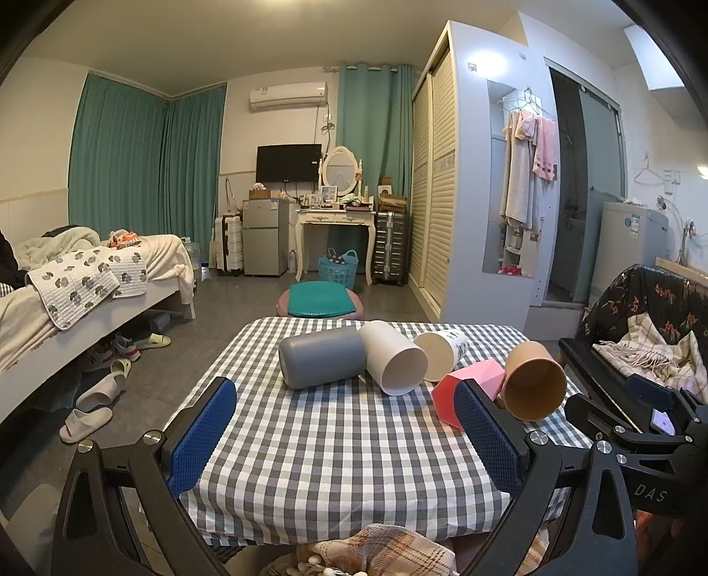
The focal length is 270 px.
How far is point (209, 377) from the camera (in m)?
0.353
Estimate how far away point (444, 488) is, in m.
0.195
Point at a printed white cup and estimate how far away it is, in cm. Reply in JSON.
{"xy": [443, 347], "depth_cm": 34.7}
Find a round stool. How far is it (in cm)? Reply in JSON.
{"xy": [281, 309], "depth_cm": 74.7}
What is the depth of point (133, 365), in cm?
111.7
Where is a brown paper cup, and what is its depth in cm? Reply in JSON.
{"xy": [534, 384], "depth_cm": 31.2}
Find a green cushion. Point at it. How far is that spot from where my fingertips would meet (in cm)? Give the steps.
Where the fingertips would meet: pixel (343, 375), depth ~ 13.1 cm
Green cushion: pixel (310, 298), depth ~ 81.3 cm
Ahead = object depth - fingertip depth = 81.3 - 13.1 = 68.2 cm
Right of the fingertips ~ -10.0 cm
Down from the fingertips ~ -5.0 cm
Total distance = sqrt(ahead**2 + right**2 + down**2) = sqrt(68.2**2 + (-10.0)**2 + (-5.0)**2) = 69.1 cm
